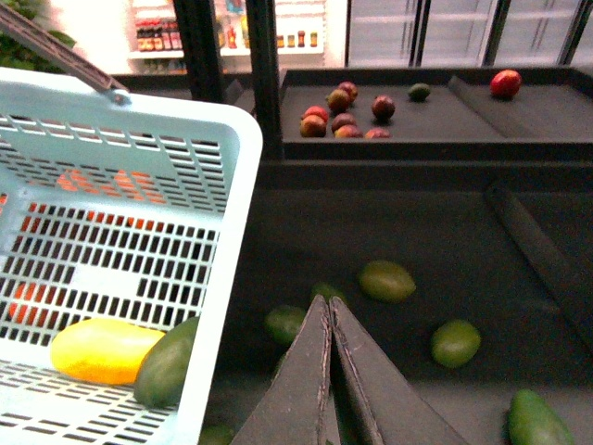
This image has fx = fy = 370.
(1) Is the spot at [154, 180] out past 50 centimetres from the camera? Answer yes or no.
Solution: no
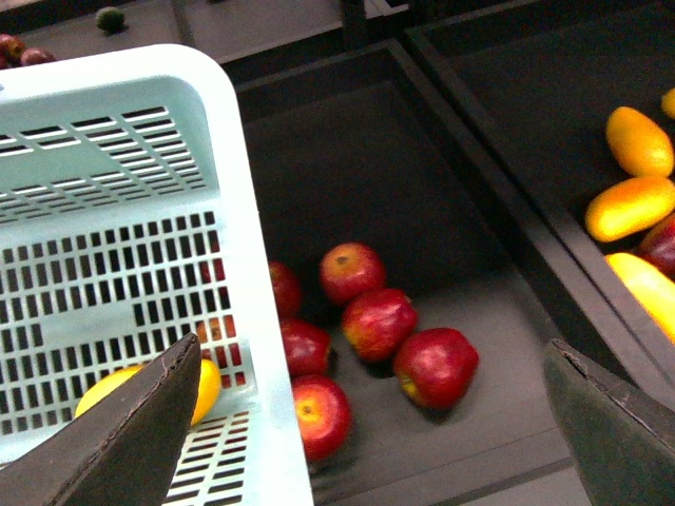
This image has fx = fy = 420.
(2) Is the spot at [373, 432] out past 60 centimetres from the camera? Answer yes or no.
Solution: no
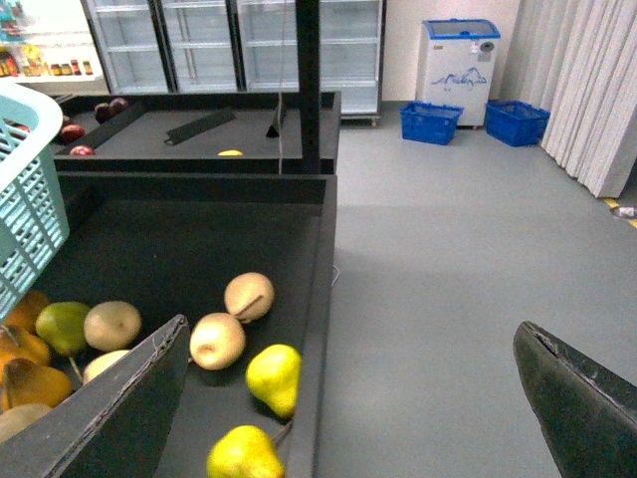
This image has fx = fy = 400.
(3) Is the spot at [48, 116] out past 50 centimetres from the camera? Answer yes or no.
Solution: no
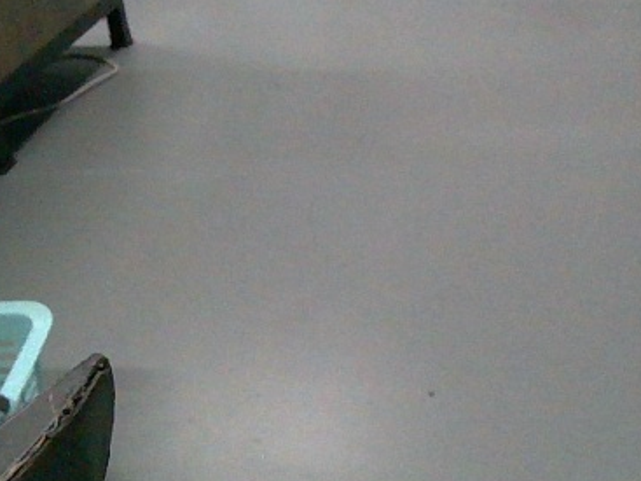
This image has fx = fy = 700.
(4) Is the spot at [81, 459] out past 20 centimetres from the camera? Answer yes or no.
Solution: no
